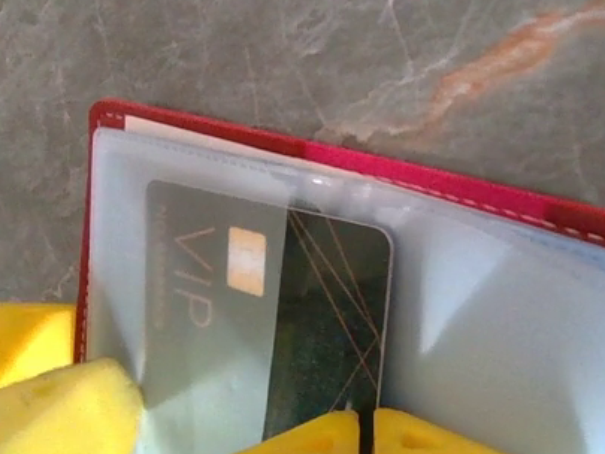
Q: If I'm looking through this camera, how far away is the spot at (372,369)? In inches, please. A rough figure will do.
A: 4 inches
Q: What is the true 3D distance from the spot at (372,369) to the spot at (590,18)? In inches, please. A rough figure will do.
A: 2 inches
Q: what is distance of the spot at (180,66) to the camera
In inches, please. A rough figure will do.
A: 5 inches
Q: How do the spot at (290,332) and the spot at (36,48) compare, which is closer to the camera?
A: the spot at (290,332)
Q: Estimate how far from the lens the spot at (47,85) is. In inches, please. A rough figure will do.
A: 6 inches
Q: The spot at (290,332) from the spot at (47,85), distance? In inches, please. A rough figure will do.
A: 4 inches
